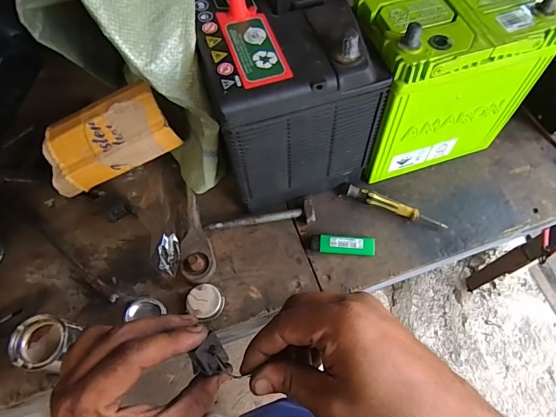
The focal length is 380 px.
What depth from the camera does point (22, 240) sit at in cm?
51.0

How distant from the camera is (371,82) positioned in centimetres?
36.4

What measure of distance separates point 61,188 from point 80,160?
0.168ft

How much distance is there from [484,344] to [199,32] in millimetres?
1303

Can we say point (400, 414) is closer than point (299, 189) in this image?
Yes

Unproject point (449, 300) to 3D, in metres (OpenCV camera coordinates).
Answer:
(0.627, 0.338, 1.321)

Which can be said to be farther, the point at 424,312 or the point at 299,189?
the point at 424,312

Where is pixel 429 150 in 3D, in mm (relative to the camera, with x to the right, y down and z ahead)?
(204, -77, 497)

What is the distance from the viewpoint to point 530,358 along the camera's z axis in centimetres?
116.4

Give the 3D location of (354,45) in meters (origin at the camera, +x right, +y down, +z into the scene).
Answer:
(0.069, -0.145, 0.342)

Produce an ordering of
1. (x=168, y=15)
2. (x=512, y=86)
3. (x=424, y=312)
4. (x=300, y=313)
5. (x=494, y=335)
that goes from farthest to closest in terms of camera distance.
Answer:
(x=424, y=312) → (x=494, y=335) → (x=512, y=86) → (x=168, y=15) → (x=300, y=313)

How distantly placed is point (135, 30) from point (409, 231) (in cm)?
38.0

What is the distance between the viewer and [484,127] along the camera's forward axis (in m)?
0.490

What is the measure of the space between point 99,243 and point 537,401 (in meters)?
1.355

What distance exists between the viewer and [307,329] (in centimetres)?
21.7

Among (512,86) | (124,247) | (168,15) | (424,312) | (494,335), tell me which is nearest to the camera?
(168,15)

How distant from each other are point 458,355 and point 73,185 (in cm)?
126.9

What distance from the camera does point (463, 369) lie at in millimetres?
1209

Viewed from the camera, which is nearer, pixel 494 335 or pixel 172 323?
pixel 172 323

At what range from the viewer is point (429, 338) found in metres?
1.293

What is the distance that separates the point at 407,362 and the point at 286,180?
0.959 ft

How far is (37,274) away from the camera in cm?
48.8

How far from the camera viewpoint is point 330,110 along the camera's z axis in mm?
377
